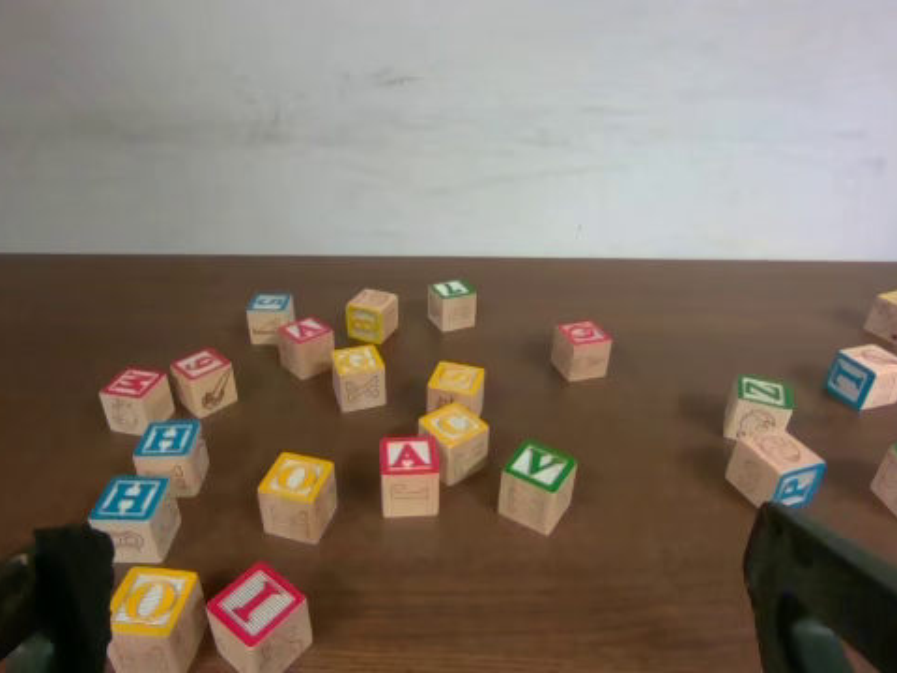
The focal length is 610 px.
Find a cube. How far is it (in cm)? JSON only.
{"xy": [299, 492], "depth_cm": 29.7}
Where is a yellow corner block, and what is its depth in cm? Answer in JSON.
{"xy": [154, 591], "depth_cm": 24.9}
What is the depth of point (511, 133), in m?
0.557
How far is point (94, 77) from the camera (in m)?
0.543
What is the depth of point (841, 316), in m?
0.511
